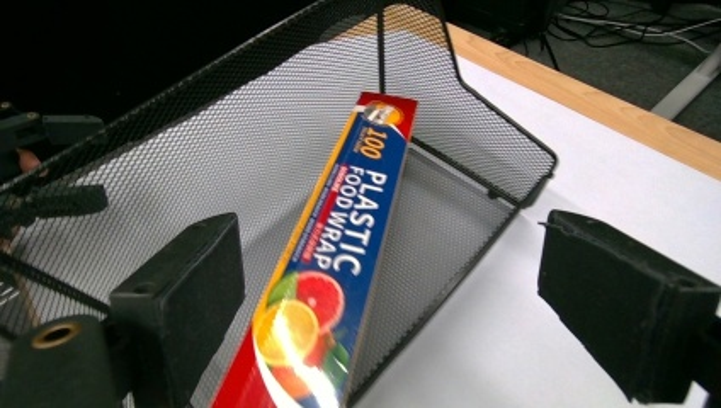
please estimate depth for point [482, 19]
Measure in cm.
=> 157.9
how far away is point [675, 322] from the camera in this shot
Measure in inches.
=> 2.4
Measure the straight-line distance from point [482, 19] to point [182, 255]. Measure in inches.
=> 70.7
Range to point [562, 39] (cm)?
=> 160.9
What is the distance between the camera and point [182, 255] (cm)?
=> 7.2
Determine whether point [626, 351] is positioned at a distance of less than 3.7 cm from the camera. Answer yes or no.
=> No
